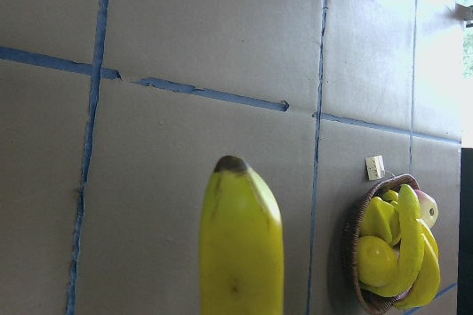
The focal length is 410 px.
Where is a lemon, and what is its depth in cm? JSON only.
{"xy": [377, 261], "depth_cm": 64.5}
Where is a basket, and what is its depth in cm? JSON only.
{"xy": [364, 297], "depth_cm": 68.4}
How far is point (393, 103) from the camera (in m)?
0.864
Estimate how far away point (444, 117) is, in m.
1.098
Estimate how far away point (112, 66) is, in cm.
39.6
